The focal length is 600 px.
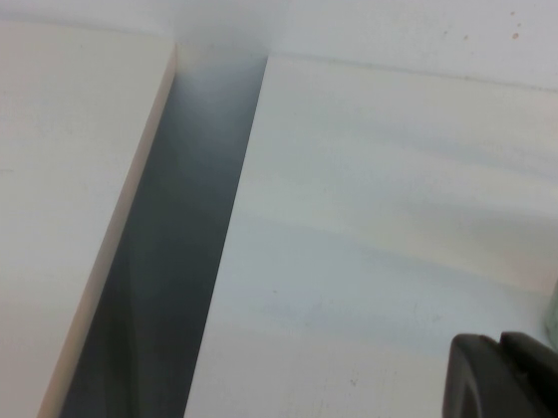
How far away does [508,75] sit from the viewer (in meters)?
0.608

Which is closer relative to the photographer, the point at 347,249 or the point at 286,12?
the point at 347,249

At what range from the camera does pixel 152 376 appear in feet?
3.165

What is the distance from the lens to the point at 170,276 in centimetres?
82.3

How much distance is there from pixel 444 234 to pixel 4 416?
29.1 cm

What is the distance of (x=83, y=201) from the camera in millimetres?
409

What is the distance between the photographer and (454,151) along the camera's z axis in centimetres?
50.5

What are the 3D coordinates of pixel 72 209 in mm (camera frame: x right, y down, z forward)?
(-139, 0, 401)

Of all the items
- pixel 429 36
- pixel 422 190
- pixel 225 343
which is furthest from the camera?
pixel 429 36

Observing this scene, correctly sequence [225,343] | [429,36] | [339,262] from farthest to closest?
[429,36]
[339,262]
[225,343]

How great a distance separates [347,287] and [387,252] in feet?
0.149

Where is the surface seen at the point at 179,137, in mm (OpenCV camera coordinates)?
(-113, -82, 688)

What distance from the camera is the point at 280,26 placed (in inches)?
23.79

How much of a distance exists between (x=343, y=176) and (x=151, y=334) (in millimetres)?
547

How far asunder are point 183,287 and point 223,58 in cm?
34.3

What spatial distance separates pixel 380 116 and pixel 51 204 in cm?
29.0

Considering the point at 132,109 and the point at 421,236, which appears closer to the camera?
the point at 421,236

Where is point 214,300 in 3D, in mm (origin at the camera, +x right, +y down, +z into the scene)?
(-37, 53, 346)

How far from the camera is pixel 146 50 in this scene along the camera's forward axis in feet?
1.988

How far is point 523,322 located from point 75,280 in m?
0.264

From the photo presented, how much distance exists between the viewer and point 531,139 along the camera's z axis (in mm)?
534

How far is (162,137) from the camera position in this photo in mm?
690

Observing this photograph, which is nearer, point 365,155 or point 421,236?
point 421,236
